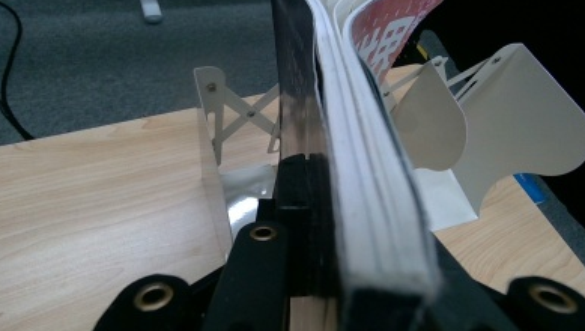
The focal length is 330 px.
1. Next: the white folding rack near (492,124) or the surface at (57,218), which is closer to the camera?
the surface at (57,218)
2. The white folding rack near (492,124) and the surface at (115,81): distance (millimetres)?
approx. 1221 mm
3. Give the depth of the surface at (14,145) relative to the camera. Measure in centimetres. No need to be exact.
approx. 35 cm
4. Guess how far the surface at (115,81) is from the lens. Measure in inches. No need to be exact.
approx. 47 in
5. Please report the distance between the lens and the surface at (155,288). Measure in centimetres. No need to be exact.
approx. 6 cm
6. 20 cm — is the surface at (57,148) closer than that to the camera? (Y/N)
N
